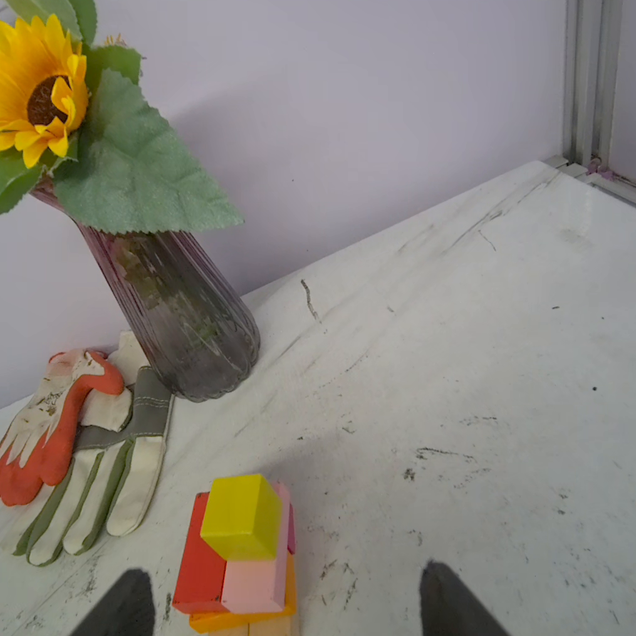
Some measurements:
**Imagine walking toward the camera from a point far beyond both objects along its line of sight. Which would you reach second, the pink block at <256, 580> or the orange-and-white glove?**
the pink block

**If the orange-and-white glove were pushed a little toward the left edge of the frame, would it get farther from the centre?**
yes

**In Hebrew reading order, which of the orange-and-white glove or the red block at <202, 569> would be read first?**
the red block

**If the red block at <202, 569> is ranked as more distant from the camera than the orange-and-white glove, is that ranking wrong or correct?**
wrong

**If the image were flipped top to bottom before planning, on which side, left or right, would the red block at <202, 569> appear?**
left

